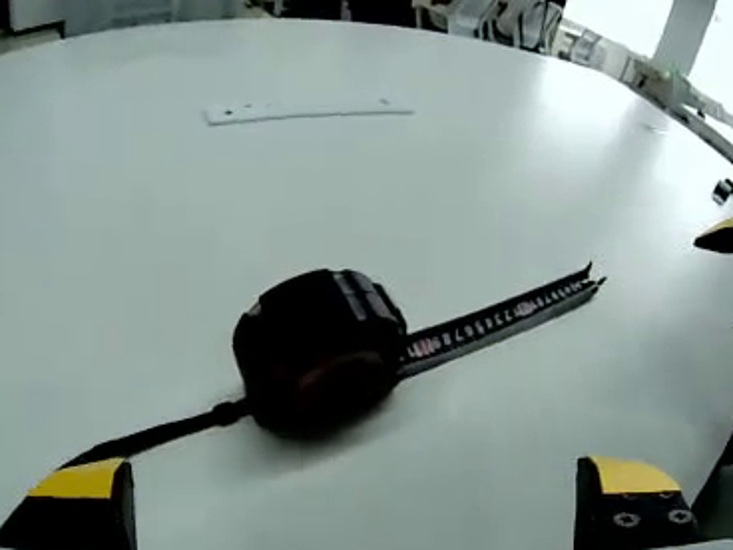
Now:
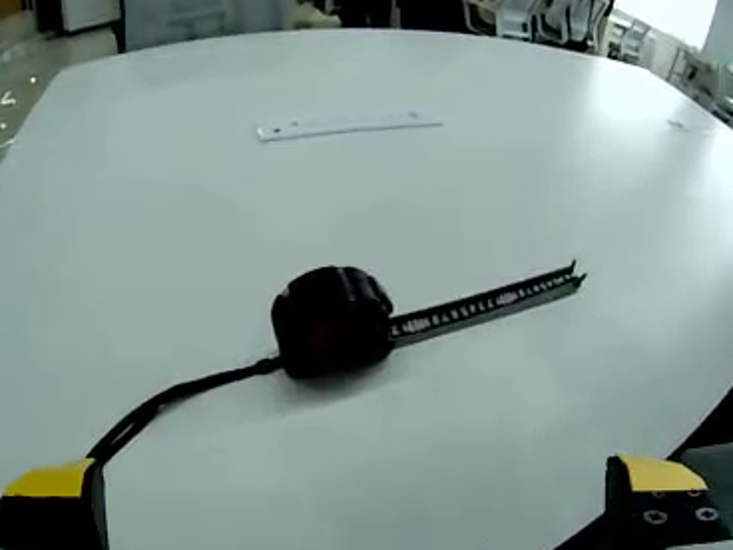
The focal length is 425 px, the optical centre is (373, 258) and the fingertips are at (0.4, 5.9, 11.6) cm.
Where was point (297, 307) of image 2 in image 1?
[272, 329]
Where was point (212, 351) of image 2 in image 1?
[159, 400]
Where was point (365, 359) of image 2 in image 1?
[368, 398]
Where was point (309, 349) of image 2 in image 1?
[294, 388]
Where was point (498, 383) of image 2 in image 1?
[532, 418]
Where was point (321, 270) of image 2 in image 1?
[310, 275]
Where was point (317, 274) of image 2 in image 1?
[304, 281]
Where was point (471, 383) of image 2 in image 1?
[499, 421]
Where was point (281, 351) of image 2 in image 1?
[248, 392]
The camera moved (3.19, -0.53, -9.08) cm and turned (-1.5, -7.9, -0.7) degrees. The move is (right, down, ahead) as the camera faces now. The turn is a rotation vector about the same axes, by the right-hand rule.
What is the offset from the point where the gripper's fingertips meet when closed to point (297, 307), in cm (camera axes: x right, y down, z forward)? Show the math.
In image 1: (272, 329)
Lens distortion: small
Corrected for the turn = (272, 329) rotated by (1.5, 7.9, 0.7) degrees = (332, 315)
Shift in x = 332 - 297 = 35 px
Pixels from centre = 332 - 373 = -41 px
Depth = (focal length · move right - pixels from centre · move ahead) / shift = (425 · 3.19 - (-41) · (-9.08)) / 35 = (1355.75 - 372.28) / 35 = 983.47 / 35 = 28.1 cm
Right of the camera ≈ -5.1 cm
Down from the camera ≈ 3.4 cm
Offset = (right, down, depth) - fingertips = (-5.1, 3.4, 28.1) - (0.4, 5.9, 11.6) = (-5.5, -2.5, 16.5) cm
Would the fingertips close on that exact spot? no
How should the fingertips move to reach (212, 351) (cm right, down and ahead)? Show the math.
In image 1: (159, 400)
Lens distortion: too large to triangulate
Estimated depth ≈ 32.0 cm
Right of the camera ≈ -13.0 cm
Down from the camera ≈ 7.6 cm
Offset = (right, down, depth) - fingertips = (-13.0, 7.6, 32.0) - (0.4, 5.9, 11.6) = (-13.4, 1.7, 20.4) cm
Would the fingertips close on that exact spot? no
